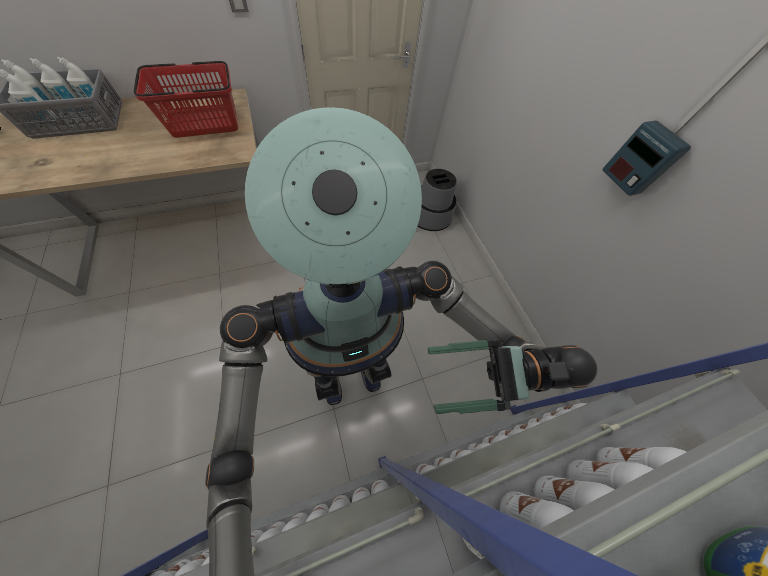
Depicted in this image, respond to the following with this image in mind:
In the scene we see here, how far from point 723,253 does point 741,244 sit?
0.053 metres

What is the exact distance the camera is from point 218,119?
5.388 ft

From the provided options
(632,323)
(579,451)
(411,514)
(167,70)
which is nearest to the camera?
(411,514)

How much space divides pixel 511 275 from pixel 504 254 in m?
0.169

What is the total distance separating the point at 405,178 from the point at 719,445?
534 mm

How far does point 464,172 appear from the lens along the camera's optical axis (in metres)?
2.370

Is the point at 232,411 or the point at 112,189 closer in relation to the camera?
the point at 232,411

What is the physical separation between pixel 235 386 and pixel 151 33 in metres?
2.051

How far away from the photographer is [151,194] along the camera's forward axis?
2.232 m

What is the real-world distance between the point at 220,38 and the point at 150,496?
254.4 cm

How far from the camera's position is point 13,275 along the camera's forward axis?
6.558ft

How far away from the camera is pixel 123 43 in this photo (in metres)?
1.498

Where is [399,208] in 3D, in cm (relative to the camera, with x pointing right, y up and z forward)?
(2.5, 12.7, 44.6)

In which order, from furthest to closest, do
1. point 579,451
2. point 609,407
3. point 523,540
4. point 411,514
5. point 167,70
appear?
point 167,70 > point 609,407 > point 579,451 > point 411,514 > point 523,540

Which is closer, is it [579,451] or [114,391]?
[579,451]

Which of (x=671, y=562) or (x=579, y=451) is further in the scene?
(x=579, y=451)

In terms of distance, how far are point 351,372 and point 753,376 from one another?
56.69 inches

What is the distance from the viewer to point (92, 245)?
214.3cm

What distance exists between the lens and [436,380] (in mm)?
1865

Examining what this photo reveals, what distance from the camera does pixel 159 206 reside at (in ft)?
7.624

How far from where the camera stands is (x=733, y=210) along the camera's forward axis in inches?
37.52

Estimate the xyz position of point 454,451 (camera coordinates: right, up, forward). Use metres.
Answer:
(0.299, -0.694, 1.182)

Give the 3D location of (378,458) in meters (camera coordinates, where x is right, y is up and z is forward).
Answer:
(-0.032, -0.991, 1.620)
